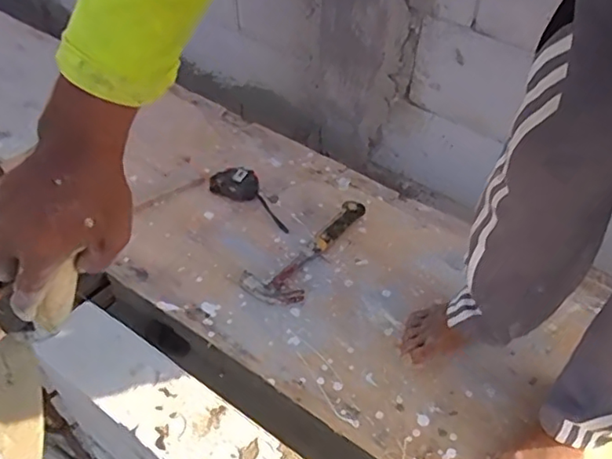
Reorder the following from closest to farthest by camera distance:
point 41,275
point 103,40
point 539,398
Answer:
point 103,40 < point 41,275 < point 539,398

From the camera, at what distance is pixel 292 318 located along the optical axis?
0.952 m

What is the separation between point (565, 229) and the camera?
2.121 feet

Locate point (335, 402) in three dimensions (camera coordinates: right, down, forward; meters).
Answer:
(0.044, 0.254, 0.857)

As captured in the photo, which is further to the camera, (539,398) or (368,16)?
(368,16)

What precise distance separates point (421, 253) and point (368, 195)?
187mm

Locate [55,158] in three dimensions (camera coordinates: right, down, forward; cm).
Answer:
(-16.6, -4.8, 40.0)

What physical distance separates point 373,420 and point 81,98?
2.038 feet

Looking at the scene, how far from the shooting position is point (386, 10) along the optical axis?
1.136 meters

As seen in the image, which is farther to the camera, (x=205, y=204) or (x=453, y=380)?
(x=205, y=204)

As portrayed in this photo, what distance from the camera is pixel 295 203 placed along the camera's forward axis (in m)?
1.154

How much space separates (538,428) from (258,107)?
3.291 ft

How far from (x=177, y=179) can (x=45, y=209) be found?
31.34 inches

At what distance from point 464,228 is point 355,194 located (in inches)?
9.10

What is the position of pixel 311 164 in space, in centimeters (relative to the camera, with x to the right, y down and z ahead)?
(1.2, -14.0, 125.1)

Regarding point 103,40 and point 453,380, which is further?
point 453,380

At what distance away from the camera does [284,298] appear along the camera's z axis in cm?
96.2

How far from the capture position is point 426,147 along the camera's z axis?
1.293 metres

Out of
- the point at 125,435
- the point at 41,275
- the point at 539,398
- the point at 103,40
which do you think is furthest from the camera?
the point at 539,398

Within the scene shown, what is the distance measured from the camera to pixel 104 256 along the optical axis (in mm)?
439

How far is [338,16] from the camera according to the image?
1214 millimetres

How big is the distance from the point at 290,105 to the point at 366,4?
0.377 metres

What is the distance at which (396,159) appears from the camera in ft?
4.539
